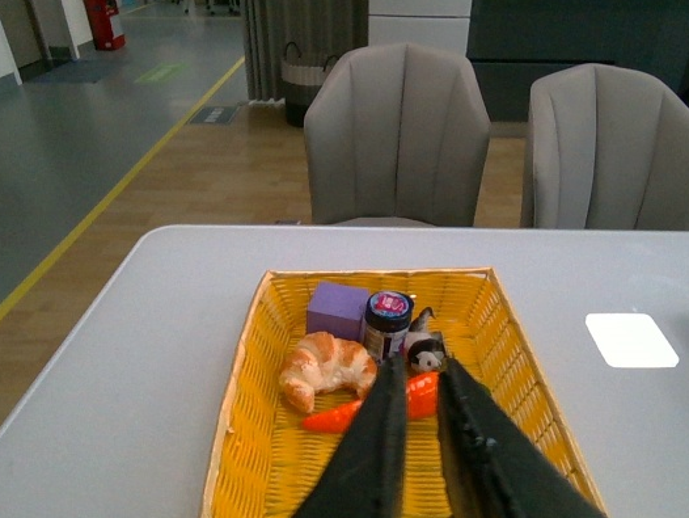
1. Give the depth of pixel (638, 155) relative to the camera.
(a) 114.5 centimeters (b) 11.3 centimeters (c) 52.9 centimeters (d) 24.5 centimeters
(a)
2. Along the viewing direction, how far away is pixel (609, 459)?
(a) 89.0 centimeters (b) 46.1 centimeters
(b)
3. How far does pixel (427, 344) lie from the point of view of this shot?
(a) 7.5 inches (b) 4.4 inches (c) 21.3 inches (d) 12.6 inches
(c)
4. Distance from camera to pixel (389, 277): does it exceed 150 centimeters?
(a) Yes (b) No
(b)
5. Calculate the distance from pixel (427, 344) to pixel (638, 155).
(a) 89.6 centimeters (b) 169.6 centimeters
(a)
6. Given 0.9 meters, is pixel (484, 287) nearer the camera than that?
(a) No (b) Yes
(b)
